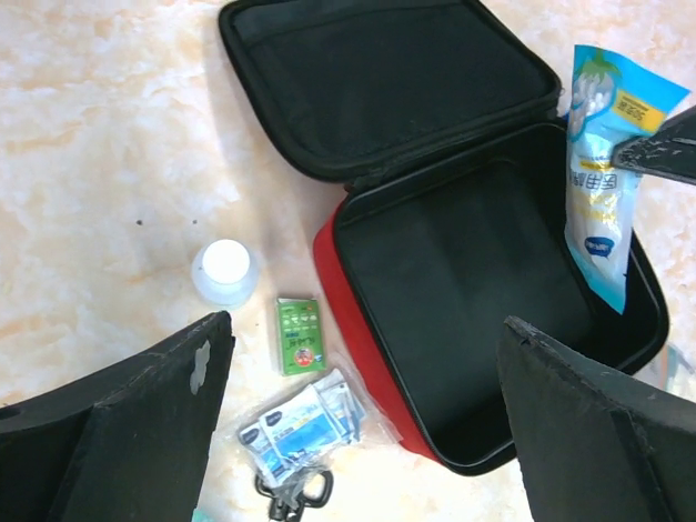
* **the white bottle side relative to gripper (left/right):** left
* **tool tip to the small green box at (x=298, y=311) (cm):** 24.9
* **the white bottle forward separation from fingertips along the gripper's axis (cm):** 11.1
